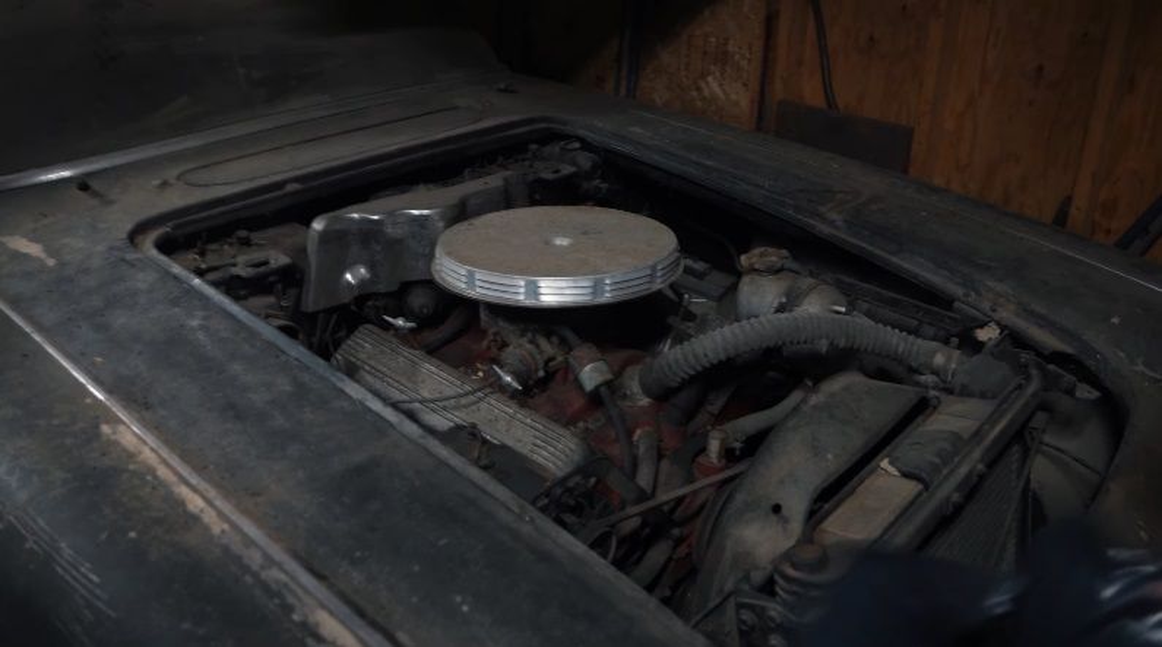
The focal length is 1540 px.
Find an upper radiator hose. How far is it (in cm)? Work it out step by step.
Location: (794, 336)
Edge pixels: (642, 365), (955, 351)
Span in the image = sqrt((955 - 642)^2 + (365 - 351)^2) = 313 px
Actual span ≈ 44.7 cm
Distance = focal length * actual span / span in the image = 1540 * 44.7 / 313 = 219.9 cm
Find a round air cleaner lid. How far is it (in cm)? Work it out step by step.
Location: (557, 256)
Edge pixels: (431, 262), (680, 256)
Span in the image = sqrt((680 - 431)^2 + (262 - 256)^2) = 249 px
Actual span ≈ 37.7 cm
Distance = focal length * actual span / span in the image = 1540 * 37.7 / 249 = 233.2 cm
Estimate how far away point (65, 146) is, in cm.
263.5
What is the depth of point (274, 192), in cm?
256.2
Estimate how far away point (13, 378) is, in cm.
203.3
